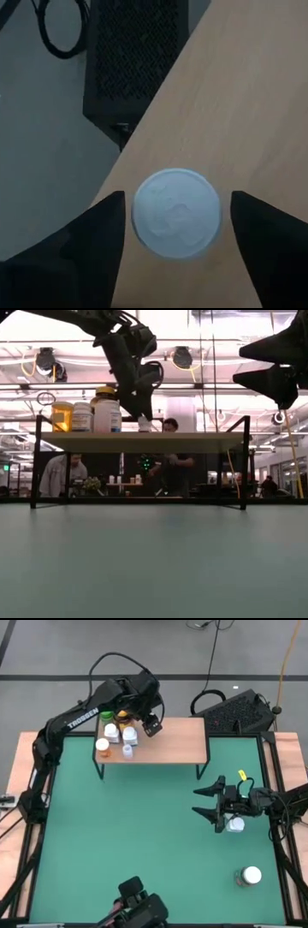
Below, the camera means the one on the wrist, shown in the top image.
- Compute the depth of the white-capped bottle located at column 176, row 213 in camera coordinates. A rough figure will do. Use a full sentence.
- Judging by eye, the white-capped bottle located at column 176, row 213 is 100 millimeters from the camera.
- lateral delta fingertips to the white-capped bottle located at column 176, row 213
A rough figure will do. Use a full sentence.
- Compared with the fingertips, the white-capped bottle located at column 176, row 213 sits off to the side by 2 millimeters left.
